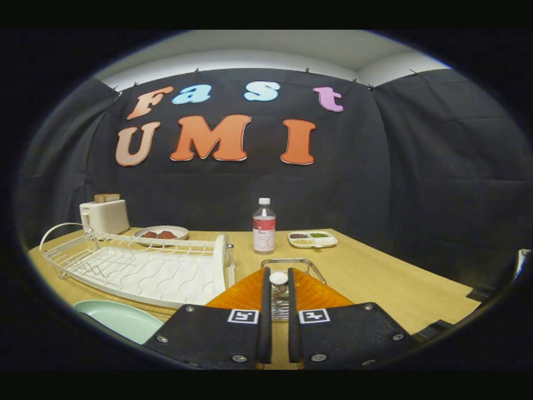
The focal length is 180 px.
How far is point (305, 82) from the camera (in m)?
0.733
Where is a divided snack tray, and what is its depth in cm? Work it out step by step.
Pixel: (312, 239)
Edge pixels: (288, 240), (337, 240)
Size in pixels = 337 - 288 = 49 px
Actual size ≈ 16.7 cm
Distance = focal length · actual size / size in pixels = 180 · 16.7 / 49 = 61.3 cm
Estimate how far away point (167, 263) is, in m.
0.352
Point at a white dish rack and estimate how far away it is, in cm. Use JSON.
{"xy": [146, 269], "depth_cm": 30.3}
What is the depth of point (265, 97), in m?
0.720
